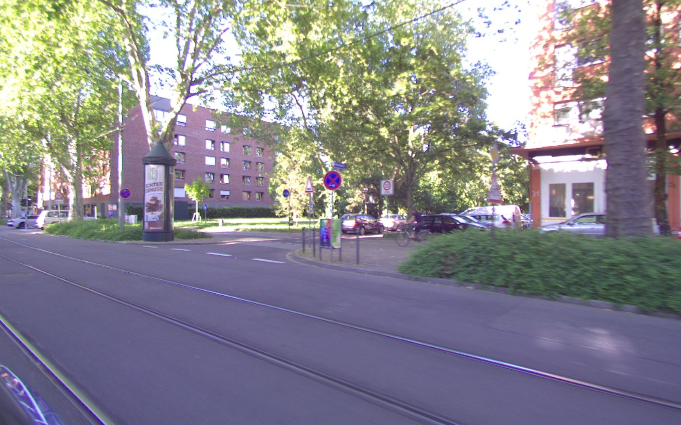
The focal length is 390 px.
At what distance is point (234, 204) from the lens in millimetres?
76249

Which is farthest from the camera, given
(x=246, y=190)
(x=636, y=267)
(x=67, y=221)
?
(x=246, y=190)

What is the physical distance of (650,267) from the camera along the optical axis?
658 cm

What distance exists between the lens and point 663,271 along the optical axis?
619cm

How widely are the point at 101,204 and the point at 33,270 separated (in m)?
59.0

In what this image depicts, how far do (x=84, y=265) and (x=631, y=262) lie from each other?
13.6 metres

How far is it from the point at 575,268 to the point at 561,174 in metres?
14.3

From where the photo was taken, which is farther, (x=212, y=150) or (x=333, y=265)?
(x=212, y=150)

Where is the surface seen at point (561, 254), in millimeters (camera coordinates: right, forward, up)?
(4231, 7515, -778)

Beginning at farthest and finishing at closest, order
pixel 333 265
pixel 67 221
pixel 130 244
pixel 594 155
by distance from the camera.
pixel 67 221 > pixel 130 244 > pixel 594 155 > pixel 333 265

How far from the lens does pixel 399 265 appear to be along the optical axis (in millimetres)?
9871

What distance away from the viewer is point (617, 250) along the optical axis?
7096 millimetres

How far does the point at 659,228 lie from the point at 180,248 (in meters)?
17.7

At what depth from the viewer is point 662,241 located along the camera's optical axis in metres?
7.11

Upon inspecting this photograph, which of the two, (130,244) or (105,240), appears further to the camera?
(105,240)

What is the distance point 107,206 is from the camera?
59898mm

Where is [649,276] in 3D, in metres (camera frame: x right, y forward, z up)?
(5.08, 6.47, -1.02)

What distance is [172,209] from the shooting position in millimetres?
21265

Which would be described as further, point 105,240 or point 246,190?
point 246,190

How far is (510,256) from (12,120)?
3406 centimetres

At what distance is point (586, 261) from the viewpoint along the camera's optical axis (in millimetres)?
7196

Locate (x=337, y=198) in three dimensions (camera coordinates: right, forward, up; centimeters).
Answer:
(-31, 4140, 143)

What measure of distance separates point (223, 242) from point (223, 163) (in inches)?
2259
